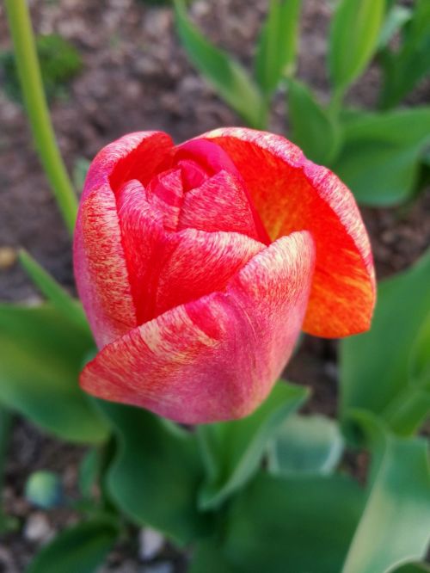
Q1. Is the width of the small pebble at <37, 528> above 2 cm?
Options: Yes | No
A1. No

Q2. Quick one: depth of the blue-green leaf at <155, 472>?
Options: 18.6 cm | 31.7 cm
A2. 31.7 cm

Q3. Judging by the image, how wide do you think the tulip flower is?
Options: 6.2 cm | 1.6 cm | 3.9 cm | 2.5 cm
A3. 6.2 cm

Q4. which is deeper the tulip flower or the broad green leaf at <287, 526>
Options: the broad green leaf | the tulip flower
A4. the broad green leaf

